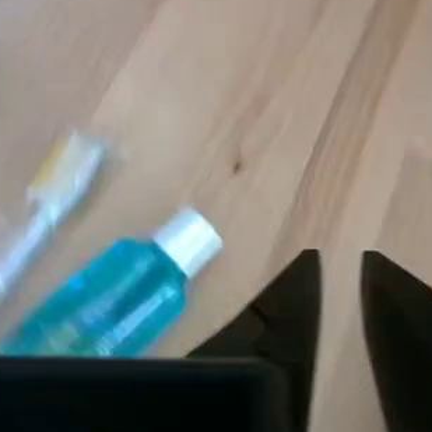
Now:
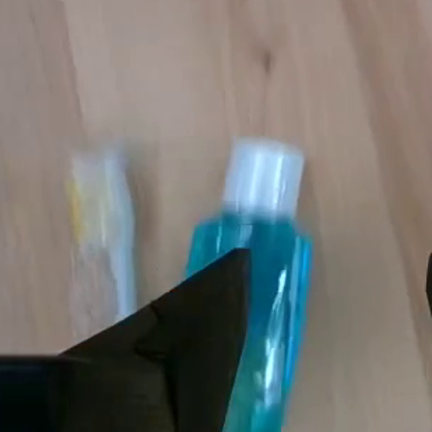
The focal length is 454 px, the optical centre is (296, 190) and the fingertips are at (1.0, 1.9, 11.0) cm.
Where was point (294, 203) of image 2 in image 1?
[195, 271]
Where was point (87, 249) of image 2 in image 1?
[33, 191]
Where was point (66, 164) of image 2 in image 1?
[65, 130]
